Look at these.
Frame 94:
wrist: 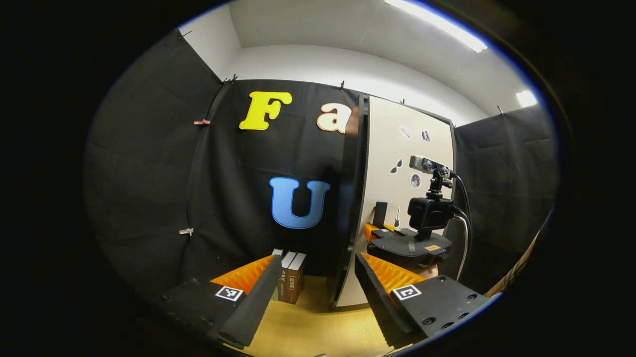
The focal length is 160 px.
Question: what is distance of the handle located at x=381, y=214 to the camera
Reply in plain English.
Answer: The depth of the handle located at x=381, y=214 is 38.8 centimetres.

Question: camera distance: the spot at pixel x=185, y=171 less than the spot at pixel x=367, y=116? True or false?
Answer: false

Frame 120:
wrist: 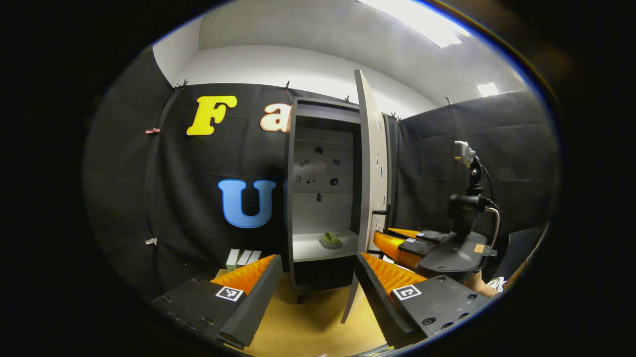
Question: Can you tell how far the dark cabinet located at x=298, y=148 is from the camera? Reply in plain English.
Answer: The distance from the camera to the dark cabinet located at x=298, y=148 is 78.9 centimetres.

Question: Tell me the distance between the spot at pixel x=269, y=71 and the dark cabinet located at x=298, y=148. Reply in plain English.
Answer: distance from the spot at pixel x=269, y=71 to the dark cabinet located at x=298, y=148 is roughly 86.2 centimetres

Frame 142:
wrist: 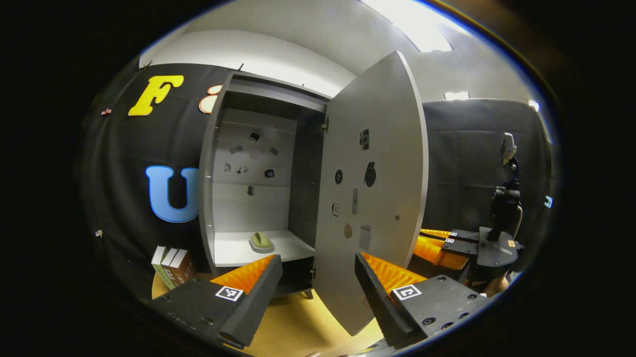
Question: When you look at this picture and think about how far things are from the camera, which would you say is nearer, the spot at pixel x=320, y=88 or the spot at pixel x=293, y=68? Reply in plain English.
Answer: In the comparison between the spot at pixel x=320, y=88 and the spot at pixel x=293, y=68, the closer to the camera is the spot at pixel x=293, y=68.

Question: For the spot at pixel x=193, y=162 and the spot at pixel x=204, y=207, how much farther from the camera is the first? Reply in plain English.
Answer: The depth gap between the spot at pixel x=204, y=207 and the farther spot at pixel x=193, y=162 is 28.0 centimetres.

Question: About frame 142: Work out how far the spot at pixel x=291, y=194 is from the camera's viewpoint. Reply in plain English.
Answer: The spot at pixel x=291, y=194 appears at a camera distance of 74.1 centimetres.

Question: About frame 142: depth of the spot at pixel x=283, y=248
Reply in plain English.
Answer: In camera coordinates, the spot at pixel x=283, y=248 has a depth of 53.0 centimetres.

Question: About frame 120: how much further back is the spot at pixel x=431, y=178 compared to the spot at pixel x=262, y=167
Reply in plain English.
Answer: Compared with the spot at pixel x=262, y=167, the spot at pixel x=431, y=178 is farther from the lens by 17.5 centimetres.

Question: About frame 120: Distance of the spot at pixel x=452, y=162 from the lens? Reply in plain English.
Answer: Measured from the camera, the spot at pixel x=452, y=162 is 85.2 centimetres away.

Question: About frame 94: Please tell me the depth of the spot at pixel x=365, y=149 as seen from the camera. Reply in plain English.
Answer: From the lens, the spot at pixel x=365, y=149 is about 43.5 centimetres away.

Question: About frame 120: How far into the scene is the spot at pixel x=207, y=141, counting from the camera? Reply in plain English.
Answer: The depth of the spot at pixel x=207, y=141 is 72.7 centimetres.

